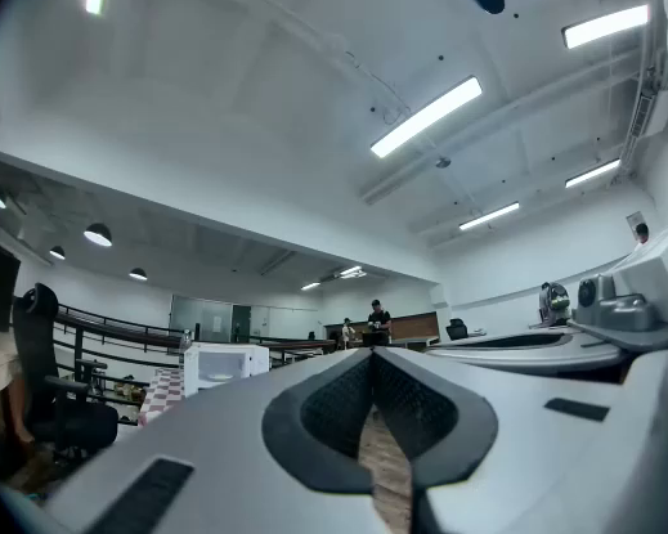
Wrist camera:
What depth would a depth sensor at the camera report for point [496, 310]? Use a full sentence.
From the viewpoint of this photo, point [496, 310] is 11.7 ft away.

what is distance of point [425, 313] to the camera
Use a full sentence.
Point [425, 313] lies at roughly 16.7 ft from the camera.

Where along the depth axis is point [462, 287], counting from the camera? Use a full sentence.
The distance between the lens and point [462, 287] is 14.1 ft.

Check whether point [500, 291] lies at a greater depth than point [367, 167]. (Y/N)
Y

